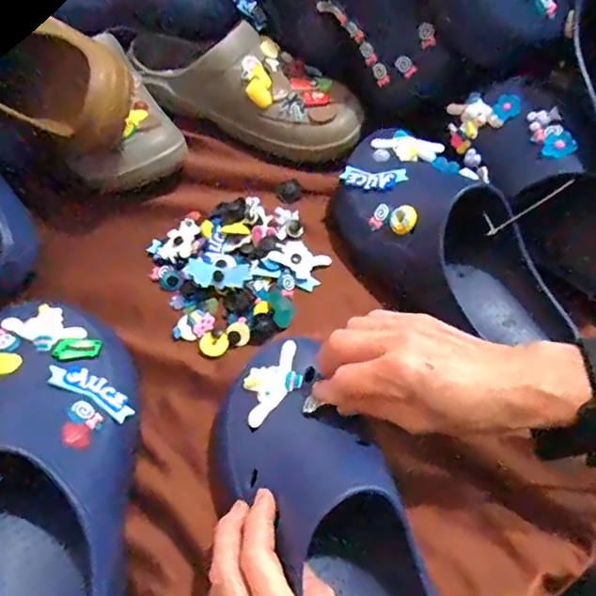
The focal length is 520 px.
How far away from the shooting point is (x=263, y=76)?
1.762ft

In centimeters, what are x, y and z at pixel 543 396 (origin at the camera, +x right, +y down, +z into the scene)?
(14.0, 5.6, 30.0)

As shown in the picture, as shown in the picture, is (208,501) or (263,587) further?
(208,501)

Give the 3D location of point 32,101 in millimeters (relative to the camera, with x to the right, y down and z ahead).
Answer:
(-242, -178, 477)

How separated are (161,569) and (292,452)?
0.129 meters

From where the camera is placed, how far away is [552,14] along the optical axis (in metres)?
0.456

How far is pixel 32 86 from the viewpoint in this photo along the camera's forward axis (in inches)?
18.66

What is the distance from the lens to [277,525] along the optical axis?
315 mm

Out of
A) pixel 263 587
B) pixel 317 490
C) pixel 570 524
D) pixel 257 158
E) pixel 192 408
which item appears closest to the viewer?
pixel 263 587

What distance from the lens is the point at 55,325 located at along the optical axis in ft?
1.337

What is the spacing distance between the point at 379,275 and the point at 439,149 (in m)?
0.127

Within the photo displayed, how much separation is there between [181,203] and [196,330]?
0.152 metres

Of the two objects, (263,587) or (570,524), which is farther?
(570,524)

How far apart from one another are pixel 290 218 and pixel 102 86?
204mm

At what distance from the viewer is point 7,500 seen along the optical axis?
1.221 feet

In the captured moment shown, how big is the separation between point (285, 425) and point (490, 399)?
0.445 ft

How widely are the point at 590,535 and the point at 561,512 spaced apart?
0.022 metres

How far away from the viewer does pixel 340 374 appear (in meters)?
0.326

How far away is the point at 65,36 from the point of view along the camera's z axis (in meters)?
0.451

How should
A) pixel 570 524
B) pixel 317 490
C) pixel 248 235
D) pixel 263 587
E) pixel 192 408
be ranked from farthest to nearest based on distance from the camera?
pixel 248 235 > pixel 192 408 > pixel 570 524 > pixel 317 490 > pixel 263 587

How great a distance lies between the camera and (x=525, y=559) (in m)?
0.365

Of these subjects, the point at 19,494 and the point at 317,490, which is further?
the point at 19,494

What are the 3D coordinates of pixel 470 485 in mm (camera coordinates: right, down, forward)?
(126, 137, 383)
